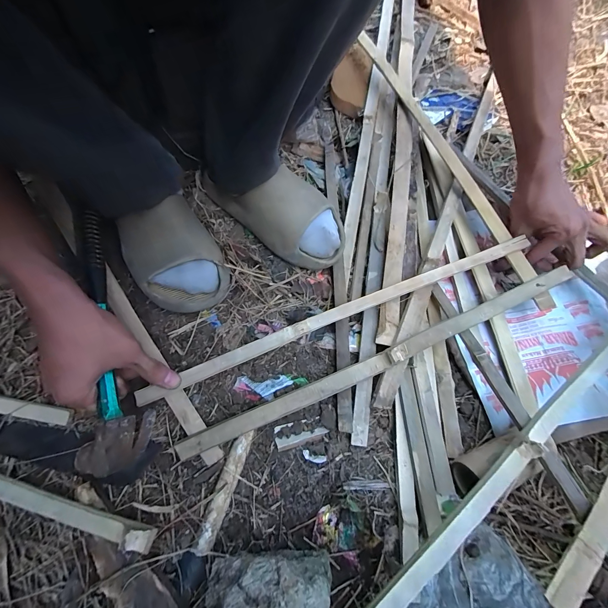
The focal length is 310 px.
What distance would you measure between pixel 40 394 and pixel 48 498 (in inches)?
4.87

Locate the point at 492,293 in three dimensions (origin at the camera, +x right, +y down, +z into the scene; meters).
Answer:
(0.258, -0.015, 0.423)

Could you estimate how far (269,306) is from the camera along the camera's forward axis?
0.423 m

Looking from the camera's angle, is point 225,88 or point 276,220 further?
point 276,220

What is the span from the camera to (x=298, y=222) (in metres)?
0.417

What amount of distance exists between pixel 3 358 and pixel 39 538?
0.219 meters

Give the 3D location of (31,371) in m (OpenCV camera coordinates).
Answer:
(-0.337, 0.083, 0.383)

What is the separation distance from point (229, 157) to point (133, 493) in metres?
0.388

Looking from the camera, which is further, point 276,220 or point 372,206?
point 372,206

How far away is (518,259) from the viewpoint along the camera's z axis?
0.405m

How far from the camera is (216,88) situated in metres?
0.310

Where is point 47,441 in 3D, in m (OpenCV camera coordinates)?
(-0.295, 0.158, 0.355)

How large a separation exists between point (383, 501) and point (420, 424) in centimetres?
9.0

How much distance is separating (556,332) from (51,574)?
24.90 inches

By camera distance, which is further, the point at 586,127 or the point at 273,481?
the point at 586,127

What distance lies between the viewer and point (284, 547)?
1.038ft

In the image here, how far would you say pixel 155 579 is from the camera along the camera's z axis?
0.912 feet

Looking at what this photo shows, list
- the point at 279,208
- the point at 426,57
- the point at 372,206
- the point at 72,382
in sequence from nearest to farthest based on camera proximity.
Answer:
1. the point at 72,382
2. the point at 279,208
3. the point at 372,206
4. the point at 426,57

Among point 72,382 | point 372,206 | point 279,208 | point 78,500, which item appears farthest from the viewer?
point 372,206

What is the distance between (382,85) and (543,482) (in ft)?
2.156

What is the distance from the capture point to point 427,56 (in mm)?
620

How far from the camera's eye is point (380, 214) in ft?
1.538

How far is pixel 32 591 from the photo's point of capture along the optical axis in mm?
294
